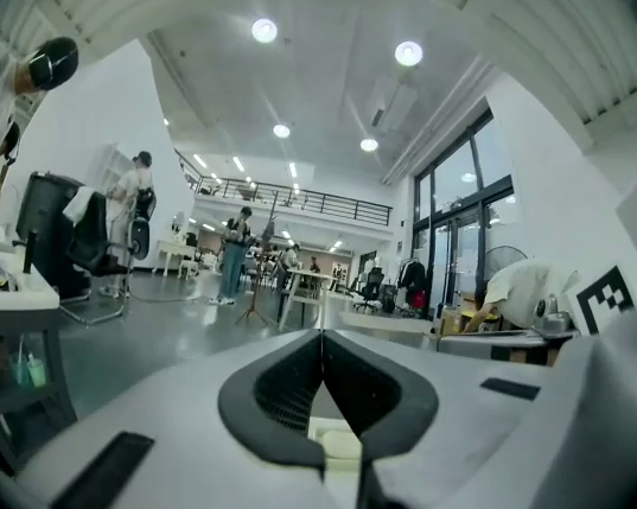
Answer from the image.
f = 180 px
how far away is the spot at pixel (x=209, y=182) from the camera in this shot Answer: ~6.553 m
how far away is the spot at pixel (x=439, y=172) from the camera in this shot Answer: ~4.321 m
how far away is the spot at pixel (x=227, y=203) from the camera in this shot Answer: ~6.001 m
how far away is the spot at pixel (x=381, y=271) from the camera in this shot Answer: ~4.601 m
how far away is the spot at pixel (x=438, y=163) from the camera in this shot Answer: ~4.324 m
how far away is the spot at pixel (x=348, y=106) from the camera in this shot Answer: ~4.332 m
